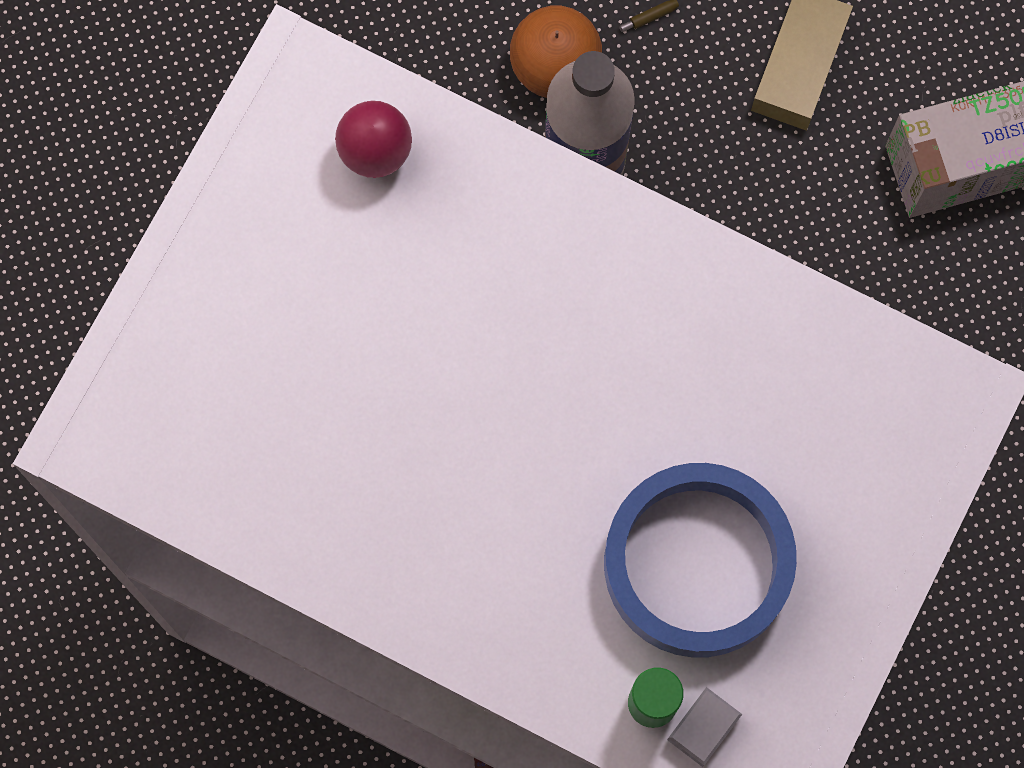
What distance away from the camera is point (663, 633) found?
1.27 metres

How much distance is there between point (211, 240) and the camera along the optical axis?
134.4cm

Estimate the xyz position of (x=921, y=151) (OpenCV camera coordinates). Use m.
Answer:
(0.310, -0.176, 1.946)

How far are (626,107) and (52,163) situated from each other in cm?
46.7

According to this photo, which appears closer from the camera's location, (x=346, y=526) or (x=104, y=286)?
(x=346, y=526)

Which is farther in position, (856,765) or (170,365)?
(856,765)

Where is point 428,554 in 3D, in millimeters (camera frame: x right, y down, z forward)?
(-42, 86, 1306)

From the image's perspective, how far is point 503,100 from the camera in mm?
2033

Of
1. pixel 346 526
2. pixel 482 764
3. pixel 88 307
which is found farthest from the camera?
pixel 88 307

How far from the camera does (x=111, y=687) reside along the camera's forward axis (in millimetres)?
1925

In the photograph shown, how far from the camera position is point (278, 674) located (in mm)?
1912

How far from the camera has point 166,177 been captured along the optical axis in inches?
79.42

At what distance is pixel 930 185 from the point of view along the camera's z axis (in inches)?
76.37

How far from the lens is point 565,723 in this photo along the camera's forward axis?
1.29m

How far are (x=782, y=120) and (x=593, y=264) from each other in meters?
0.72

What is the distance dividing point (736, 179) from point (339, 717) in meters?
0.52

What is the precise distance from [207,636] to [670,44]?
59.2 cm
